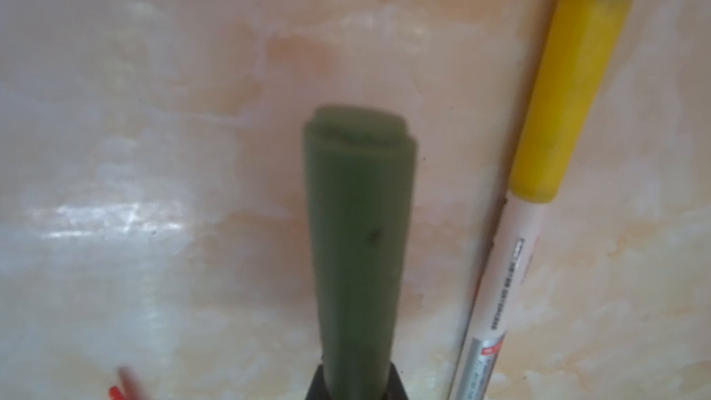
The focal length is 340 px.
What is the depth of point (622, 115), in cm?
8.7
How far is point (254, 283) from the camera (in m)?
0.088
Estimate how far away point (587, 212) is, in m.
0.101
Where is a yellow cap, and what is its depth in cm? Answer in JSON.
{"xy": [591, 5], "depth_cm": 6.3}
